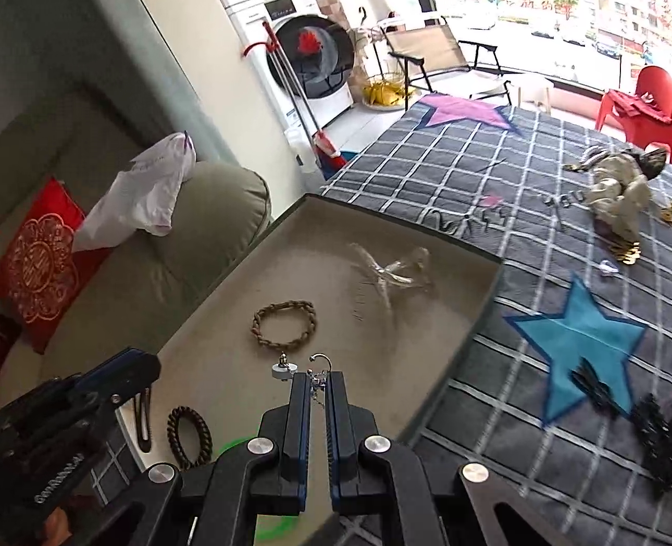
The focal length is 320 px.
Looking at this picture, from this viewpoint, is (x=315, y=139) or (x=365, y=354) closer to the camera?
(x=365, y=354)

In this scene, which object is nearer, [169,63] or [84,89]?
[169,63]

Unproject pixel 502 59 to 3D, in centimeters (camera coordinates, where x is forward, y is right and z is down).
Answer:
(145.8, 104.4, -134.5)

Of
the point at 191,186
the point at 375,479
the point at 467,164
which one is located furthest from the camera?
the point at 191,186

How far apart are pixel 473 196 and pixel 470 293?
130 mm

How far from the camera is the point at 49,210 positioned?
25.23 inches

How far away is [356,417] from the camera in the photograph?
0.091 meters

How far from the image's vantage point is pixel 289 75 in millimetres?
1025

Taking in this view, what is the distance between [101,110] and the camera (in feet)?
2.527

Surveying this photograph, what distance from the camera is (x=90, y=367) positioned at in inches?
18.08

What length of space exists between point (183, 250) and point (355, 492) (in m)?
0.545

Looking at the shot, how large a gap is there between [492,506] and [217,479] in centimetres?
6.4

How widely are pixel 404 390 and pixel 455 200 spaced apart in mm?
206

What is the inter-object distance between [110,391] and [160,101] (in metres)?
0.850

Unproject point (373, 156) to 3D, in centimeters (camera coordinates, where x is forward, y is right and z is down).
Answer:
(41.0, 5.2, -15.7)

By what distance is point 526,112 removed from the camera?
1.350 feet

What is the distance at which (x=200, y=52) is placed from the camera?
0.771 metres

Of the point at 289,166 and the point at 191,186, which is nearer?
the point at 191,186

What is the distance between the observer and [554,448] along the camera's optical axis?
0.491 ft

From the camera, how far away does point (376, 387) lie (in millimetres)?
213

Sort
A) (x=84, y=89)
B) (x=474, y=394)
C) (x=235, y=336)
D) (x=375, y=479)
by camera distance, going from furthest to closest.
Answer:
(x=84, y=89)
(x=235, y=336)
(x=474, y=394)
(x=375, y=479)

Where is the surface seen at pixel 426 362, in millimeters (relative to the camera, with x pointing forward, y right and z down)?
(215, 65, 62)

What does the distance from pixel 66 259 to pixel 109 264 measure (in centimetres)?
17.2
